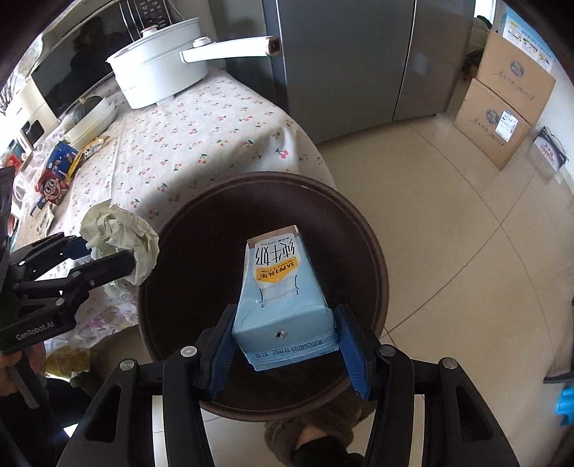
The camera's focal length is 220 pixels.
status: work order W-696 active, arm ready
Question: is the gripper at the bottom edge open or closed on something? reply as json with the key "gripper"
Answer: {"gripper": "closed"}

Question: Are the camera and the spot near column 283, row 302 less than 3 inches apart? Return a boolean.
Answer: false

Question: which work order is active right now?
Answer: the active work order is W-696.

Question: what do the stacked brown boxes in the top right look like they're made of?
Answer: they look like they're made of cardboard.

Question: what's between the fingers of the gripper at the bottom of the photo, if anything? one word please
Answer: container

